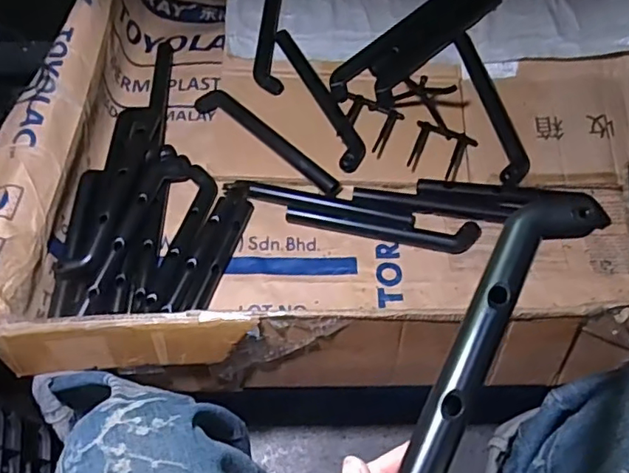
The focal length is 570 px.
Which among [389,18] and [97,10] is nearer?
[97,10]

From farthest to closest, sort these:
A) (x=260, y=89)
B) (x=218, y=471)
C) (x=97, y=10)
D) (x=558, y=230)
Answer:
(x=260, y=89)
(x=97, y=10)
(x=218, y=471)
(x=558, y=230)

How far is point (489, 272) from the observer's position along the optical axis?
0.326 meters

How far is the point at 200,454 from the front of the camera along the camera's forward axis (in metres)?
0.408

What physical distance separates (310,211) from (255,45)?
0.887ft

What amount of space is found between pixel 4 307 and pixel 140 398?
231 millimetres

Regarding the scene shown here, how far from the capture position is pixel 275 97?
803 mm

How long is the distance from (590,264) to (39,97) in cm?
69.0

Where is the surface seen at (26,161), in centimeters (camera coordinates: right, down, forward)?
(-31.2, -8.1, 62.0)

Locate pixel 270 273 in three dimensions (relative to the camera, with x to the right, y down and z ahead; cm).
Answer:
(-5.4, 4.6, 70.9)

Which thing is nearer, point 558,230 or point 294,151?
point 558,230

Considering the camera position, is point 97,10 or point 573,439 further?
point 97,10

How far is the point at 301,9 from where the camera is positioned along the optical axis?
843 mm

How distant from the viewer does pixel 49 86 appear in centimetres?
66.1

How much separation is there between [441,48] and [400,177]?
8.53 inches

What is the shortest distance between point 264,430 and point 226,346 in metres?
0.333

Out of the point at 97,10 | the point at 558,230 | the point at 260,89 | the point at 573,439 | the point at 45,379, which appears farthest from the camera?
the point at 260,89

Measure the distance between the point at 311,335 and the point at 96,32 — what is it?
18.57 inches

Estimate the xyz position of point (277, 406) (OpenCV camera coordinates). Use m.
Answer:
(-0.054, 0.250, 0.840)

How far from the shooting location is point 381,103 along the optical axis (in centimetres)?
80.3

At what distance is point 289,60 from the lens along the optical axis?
821 mm

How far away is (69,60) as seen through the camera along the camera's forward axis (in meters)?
0.687

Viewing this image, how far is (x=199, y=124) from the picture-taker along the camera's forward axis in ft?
2.635
